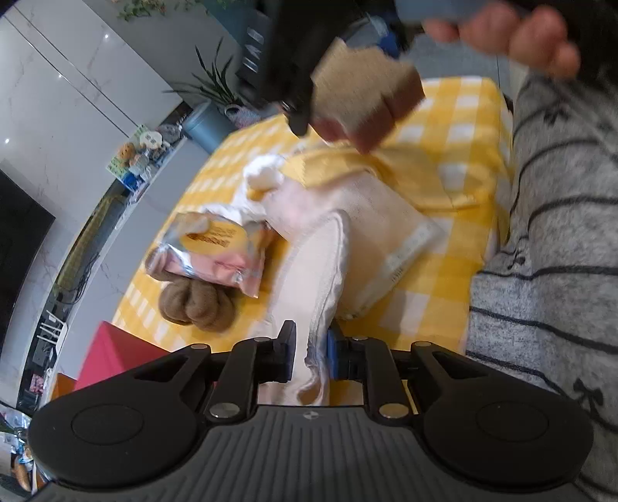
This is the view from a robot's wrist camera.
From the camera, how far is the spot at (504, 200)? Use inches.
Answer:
The spot at (504, 200) sits about 7.6 in away.
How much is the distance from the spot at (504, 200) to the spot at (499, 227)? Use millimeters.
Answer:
Just about 32 mm.
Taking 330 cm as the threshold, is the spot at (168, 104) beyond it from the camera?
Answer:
No
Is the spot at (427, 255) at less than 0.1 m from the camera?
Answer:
No
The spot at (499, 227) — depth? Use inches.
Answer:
I'd estimate 7.2 in.
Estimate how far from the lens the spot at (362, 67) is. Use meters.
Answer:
Looks like 0.167 m.
